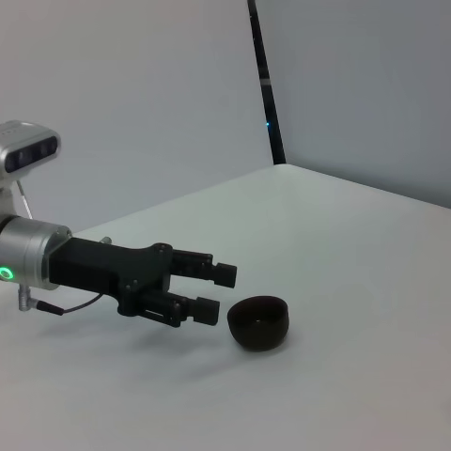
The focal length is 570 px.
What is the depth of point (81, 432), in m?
0.429
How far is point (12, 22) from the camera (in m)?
0.747
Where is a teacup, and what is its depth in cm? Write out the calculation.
Location: (260, 321)
Endpoints: (228, 324), (288, 324)
Size in pixels = 288 − 228 = 60 px
Physical size ≈ 5.0 cm
Depth = focal length × physical size / size in pixels = 570 × 5.0 / 60 = 47.5 cm
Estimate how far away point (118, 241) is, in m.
0.795
